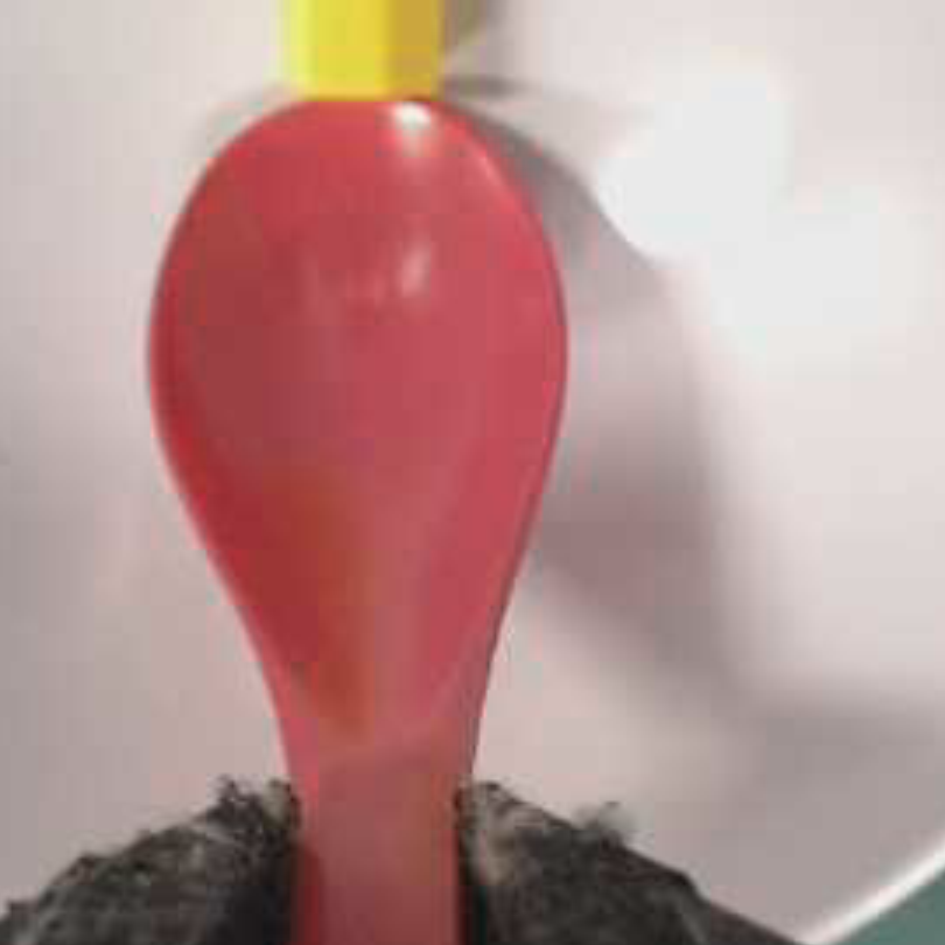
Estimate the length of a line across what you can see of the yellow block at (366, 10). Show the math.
Actual size ≈ 1.5 cm
Edges: (285, 10), (442, 10)
Apparent size = 442 − 285 = 157 px
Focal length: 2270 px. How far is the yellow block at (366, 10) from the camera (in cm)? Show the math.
Depth = focal length × actual size ÷ apparent size = 2270 × 1.5 ÷ 157 = 21.7 cm
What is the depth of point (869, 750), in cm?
18.7
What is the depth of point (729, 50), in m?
0.21
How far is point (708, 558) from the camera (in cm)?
21.1
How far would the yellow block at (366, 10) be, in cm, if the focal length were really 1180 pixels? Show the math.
Depth = focal length × actual size ÷ apparent size = 1180 × 1.5 ÷ 157 = 11.3 cm
